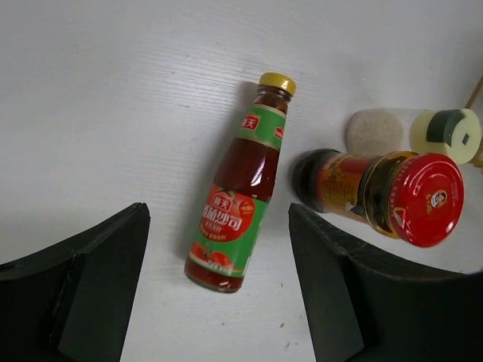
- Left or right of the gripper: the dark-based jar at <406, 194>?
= right
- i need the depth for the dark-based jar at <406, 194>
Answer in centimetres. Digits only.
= 19.7
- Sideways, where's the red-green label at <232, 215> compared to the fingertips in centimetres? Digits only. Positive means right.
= 0.8
